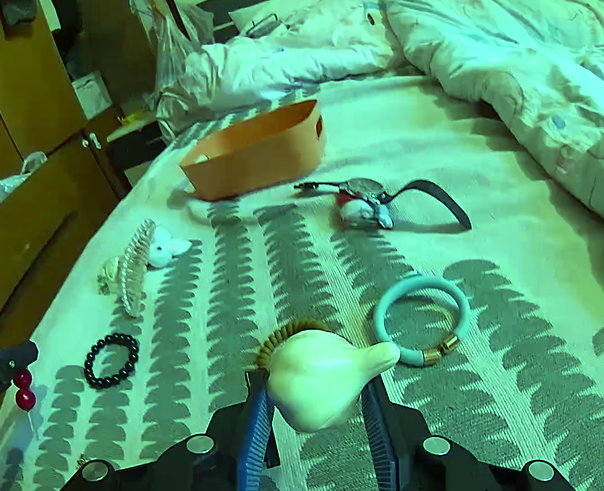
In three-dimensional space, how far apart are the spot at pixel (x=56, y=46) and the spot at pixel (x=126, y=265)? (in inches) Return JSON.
{"result_in": 59.7}
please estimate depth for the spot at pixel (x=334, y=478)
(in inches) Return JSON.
{"result_in": 6.0}
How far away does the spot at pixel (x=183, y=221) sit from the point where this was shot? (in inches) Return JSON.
{"result_in": 18.2}
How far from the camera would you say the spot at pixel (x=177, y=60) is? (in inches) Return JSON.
{"result_in": 46.5}
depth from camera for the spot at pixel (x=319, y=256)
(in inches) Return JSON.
{"result_in": 12.3}
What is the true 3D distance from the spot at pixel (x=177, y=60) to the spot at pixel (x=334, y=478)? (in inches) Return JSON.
{"result_in": 55.7}
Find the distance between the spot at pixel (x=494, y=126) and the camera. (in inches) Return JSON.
{"result_in": 16.6}
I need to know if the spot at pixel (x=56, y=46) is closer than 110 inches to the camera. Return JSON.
{"result": true}
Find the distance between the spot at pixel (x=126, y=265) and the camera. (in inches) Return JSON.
{"result_in": 13.8}
